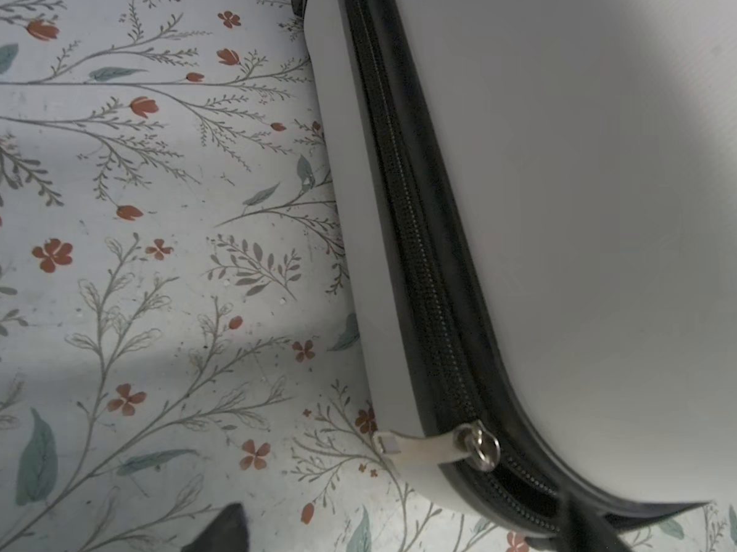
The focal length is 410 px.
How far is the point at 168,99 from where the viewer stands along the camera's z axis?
0.928 feet

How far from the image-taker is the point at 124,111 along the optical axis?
269 millimetres

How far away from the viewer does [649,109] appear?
7.6 cm

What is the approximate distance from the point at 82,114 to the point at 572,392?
11.53 inches

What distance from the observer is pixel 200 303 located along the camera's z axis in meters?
0.229

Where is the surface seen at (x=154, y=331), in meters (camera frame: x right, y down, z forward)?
(-0.105, 0.027, 0.216)

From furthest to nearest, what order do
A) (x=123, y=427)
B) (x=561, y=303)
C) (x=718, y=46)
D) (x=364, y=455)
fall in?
(x=364, y=455) > (x=123, y=427) > (x=561, y=303) > (x=718, y=46)

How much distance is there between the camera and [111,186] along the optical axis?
0.245 meters

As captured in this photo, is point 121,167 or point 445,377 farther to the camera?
point 121,167

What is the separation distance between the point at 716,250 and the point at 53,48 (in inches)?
13.73

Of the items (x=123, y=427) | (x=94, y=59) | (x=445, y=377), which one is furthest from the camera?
(x=94, y=59)

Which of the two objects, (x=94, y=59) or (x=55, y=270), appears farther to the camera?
(x=94, y=59)

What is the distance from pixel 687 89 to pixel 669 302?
37 mm

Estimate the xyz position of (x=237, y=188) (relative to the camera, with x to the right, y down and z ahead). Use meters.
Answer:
(-0.080, -0.050, 0.267)

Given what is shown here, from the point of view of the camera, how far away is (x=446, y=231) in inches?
5.38

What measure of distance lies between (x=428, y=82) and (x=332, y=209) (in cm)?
14.0

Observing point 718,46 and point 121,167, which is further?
point 121,167

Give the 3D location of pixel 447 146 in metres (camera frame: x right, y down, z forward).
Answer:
(0.028, -0.041, 0.142)

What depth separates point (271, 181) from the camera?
277mm

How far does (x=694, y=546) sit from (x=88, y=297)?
0.380 m

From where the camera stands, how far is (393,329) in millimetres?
166

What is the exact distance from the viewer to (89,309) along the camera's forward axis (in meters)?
0.213
